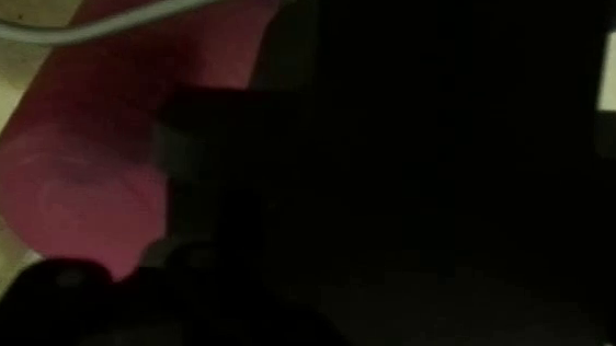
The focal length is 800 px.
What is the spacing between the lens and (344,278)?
5.56 inches

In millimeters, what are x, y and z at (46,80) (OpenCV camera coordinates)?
(-68, -24, 204)

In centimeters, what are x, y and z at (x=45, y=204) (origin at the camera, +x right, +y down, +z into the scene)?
(-6.5, 0.8, 19.4)

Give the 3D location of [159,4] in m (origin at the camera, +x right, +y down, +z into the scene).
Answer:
(-0.037, -0.041, 0.193)

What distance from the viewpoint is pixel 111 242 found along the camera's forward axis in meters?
0.197

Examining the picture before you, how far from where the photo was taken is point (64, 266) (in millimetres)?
115

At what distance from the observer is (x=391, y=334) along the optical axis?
144 millimetres

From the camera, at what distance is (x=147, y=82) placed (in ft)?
0.654

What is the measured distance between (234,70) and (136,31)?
0.027 meters

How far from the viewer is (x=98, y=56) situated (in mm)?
203

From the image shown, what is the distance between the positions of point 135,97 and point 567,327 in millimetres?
112

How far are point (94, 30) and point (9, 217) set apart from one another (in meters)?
0.052

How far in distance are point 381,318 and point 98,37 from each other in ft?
0.348

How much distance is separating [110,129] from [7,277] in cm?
24.6

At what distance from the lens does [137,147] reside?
0.633 feet

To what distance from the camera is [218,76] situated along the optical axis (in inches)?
8.11

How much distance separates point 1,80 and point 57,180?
0.583ft

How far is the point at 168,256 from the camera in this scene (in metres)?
0.124
